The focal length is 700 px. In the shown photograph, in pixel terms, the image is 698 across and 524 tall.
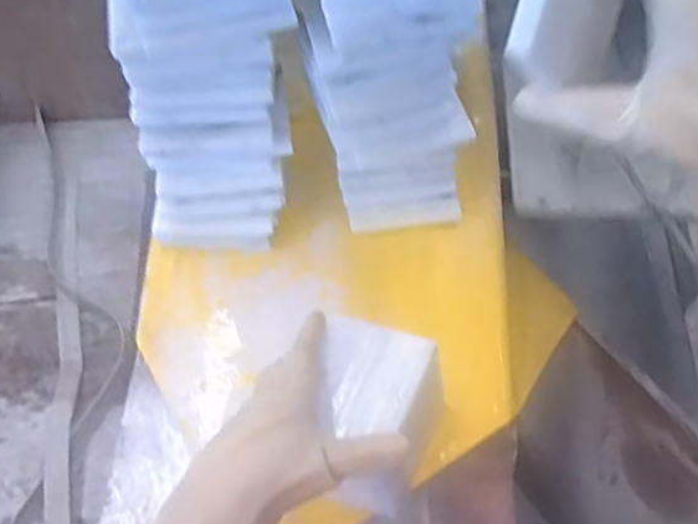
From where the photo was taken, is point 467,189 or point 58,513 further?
point 58,513

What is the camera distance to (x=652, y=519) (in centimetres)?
87.9

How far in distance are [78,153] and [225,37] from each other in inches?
42.74

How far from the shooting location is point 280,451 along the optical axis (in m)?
0.386

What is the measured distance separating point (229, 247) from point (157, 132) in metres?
0.122

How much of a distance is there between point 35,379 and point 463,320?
34.73 inches

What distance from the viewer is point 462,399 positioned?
559 mm

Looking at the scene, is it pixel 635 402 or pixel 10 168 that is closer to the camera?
pixel 635 402

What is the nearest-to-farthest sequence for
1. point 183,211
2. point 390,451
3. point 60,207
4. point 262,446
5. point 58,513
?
point 262,446 → point 390,451 → point 183,211 → point 58,513 → point 60,207

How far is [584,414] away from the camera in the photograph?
0.898 metres

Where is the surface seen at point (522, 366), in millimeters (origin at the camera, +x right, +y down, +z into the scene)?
(159, 96, 624)

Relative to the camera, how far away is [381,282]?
631 mm

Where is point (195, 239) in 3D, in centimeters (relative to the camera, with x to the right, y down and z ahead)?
(-13.2, -1.8, 64.9)

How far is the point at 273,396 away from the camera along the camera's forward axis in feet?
1.420

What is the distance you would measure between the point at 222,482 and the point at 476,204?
382 millimetres

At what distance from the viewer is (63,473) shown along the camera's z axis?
1.093m

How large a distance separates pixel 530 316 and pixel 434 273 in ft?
0.496

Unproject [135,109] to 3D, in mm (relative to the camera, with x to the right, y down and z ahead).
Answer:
(-156, -111, 569)

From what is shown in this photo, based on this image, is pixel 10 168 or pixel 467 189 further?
pixel 10 168

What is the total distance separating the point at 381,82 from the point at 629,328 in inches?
44.03

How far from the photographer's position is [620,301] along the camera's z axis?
1.448m

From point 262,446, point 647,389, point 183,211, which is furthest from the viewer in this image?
point 647,389

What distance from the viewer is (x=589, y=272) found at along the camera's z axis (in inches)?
58.39
